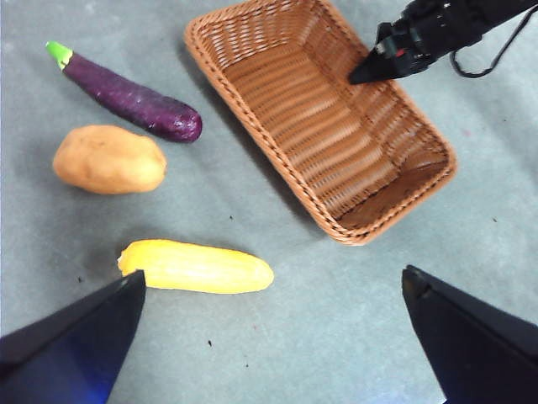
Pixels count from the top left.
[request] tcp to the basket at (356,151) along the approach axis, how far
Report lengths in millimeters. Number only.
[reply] 348
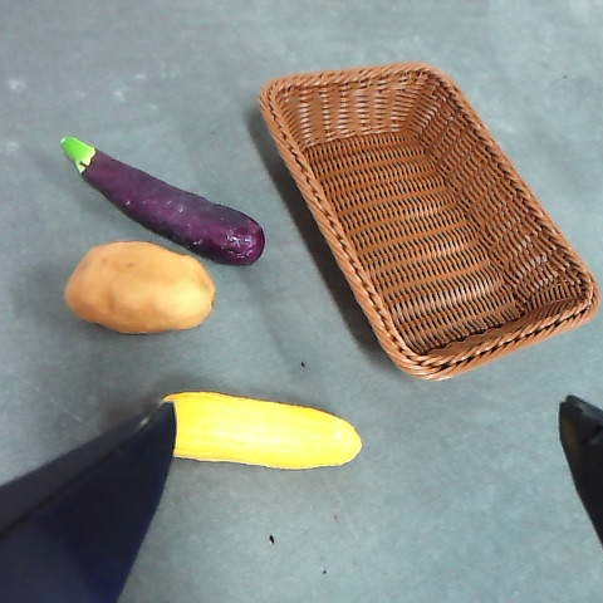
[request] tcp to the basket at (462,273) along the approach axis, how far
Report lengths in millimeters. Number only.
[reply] 365
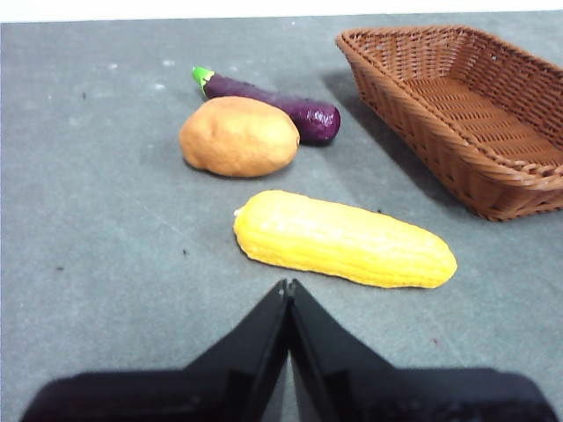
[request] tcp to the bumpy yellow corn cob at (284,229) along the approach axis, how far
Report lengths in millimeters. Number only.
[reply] 96
